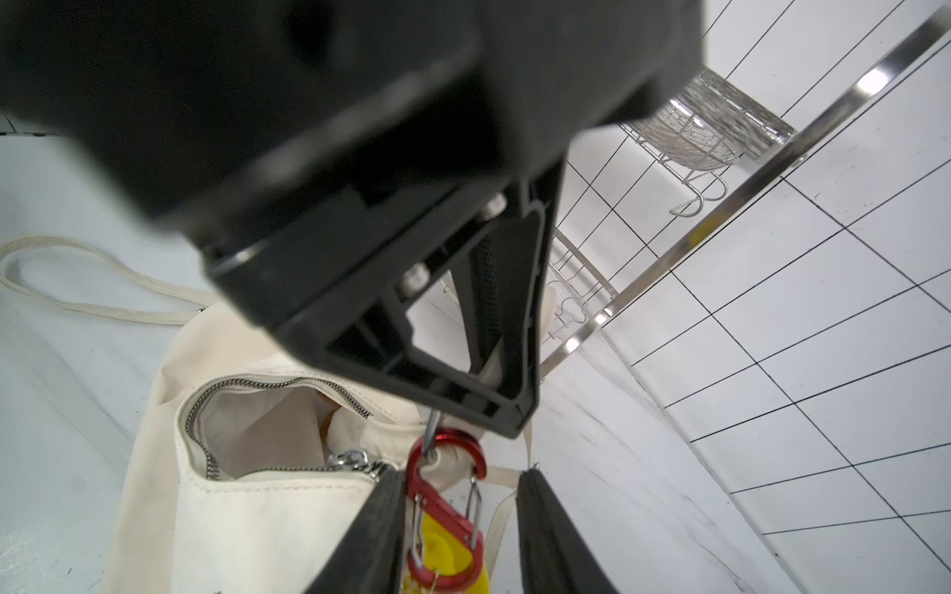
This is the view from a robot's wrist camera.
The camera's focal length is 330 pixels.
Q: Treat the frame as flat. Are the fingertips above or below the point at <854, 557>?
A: In the frame, the fingertips are above the point at <854, 557>.
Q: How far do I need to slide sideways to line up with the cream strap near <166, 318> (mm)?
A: Close to 289 mm to the left.
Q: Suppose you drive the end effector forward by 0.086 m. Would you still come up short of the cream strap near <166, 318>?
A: yep
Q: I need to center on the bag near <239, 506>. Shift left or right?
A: That's left.
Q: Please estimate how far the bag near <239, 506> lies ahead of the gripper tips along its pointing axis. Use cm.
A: 1.9 cm from the fingertips.
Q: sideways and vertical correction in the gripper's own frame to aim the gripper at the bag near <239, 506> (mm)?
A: You'd move 88 mm to the left and 39 mm down.
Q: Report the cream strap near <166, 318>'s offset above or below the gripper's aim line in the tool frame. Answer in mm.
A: It's 73 mm down in the gripper's frame.
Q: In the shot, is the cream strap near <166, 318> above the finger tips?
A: Yep.
